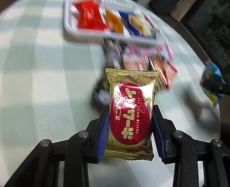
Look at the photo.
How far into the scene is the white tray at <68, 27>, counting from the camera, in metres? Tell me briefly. Maybe 0.208 m.
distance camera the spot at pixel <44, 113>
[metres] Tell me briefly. Around 0.154 m.
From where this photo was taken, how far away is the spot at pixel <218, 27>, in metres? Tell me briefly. About 1.862 m.
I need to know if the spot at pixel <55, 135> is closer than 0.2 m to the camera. Yes.
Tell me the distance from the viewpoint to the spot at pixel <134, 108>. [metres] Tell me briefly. The camera is 0.108 m from the spot at pixel <134, 108>.
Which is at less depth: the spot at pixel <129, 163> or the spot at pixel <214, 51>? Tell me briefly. The spot at pixel <129, 163> is nearer.
